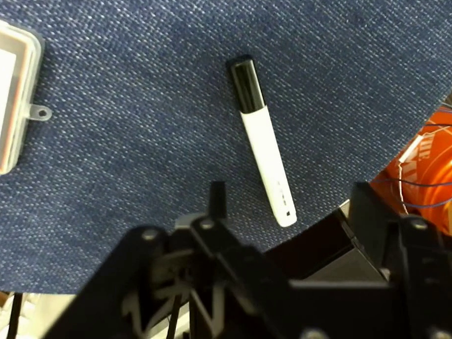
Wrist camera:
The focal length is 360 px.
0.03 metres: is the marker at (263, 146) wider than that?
no
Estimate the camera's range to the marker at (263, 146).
Its depth is about 25.8 centimetres.
